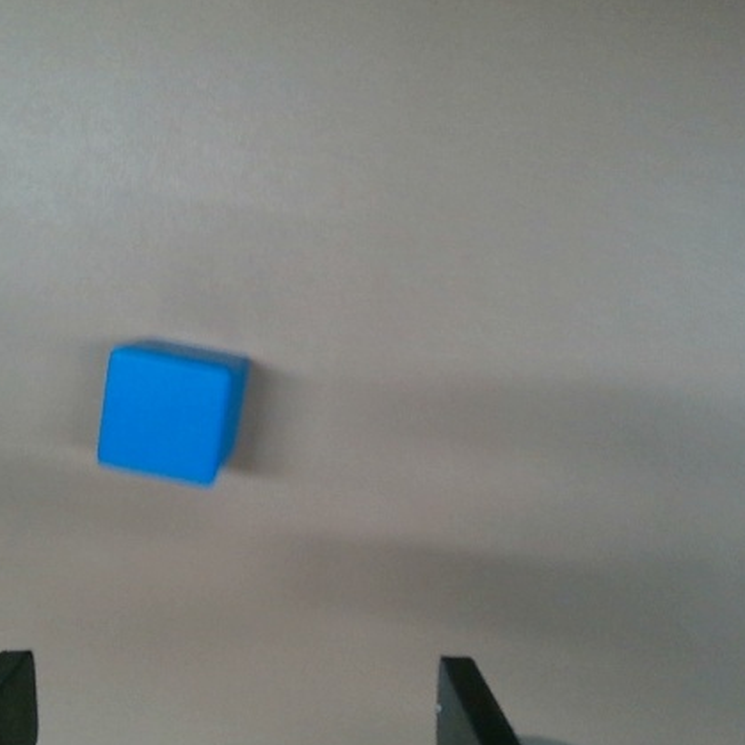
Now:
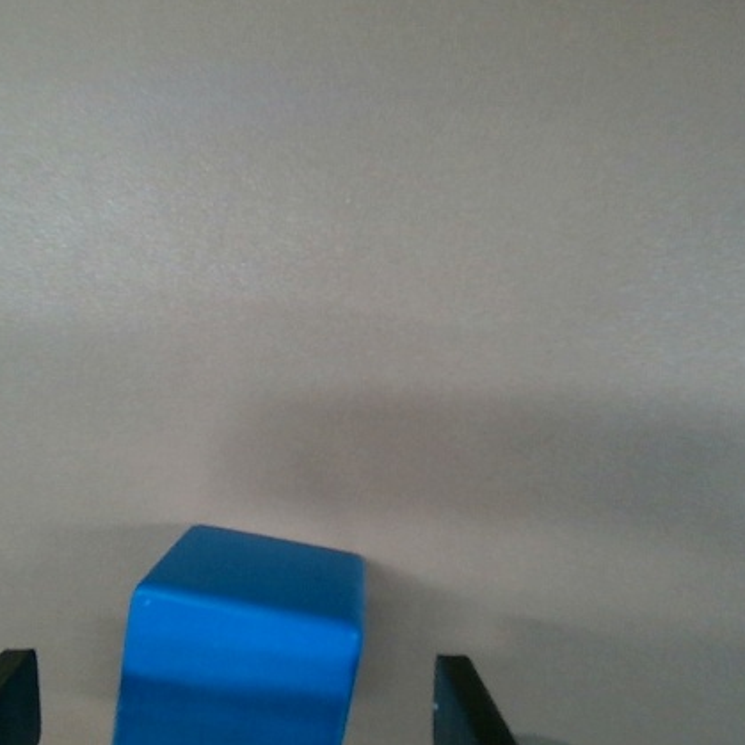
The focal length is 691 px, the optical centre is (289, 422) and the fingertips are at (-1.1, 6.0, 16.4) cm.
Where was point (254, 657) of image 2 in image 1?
[176, 389]
